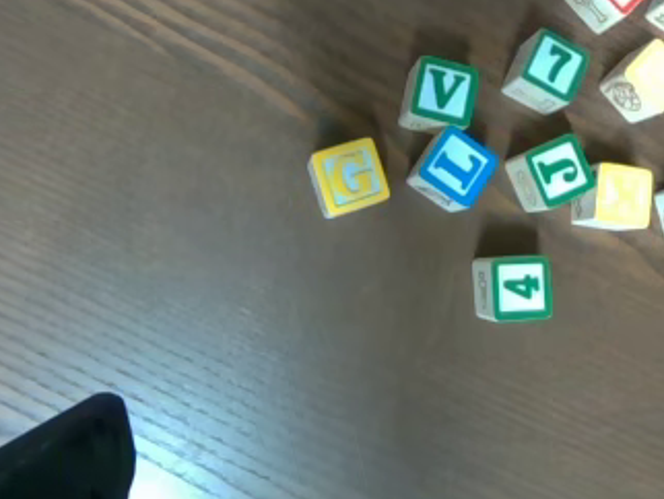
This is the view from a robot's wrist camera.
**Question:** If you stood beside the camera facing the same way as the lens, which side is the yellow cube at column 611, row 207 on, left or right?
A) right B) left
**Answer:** A

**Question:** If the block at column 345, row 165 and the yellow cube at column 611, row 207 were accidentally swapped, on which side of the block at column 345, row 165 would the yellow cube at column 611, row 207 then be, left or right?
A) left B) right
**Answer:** A

